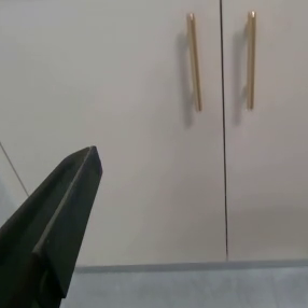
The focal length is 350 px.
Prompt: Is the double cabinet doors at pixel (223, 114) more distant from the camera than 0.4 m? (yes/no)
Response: Yes.

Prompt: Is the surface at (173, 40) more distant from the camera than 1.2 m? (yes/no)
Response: No.

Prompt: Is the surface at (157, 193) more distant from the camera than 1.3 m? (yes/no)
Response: No.

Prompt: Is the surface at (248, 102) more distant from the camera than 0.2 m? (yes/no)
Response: Yes.

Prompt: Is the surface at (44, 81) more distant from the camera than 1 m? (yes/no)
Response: No.

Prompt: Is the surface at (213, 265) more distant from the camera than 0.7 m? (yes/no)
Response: Yes.

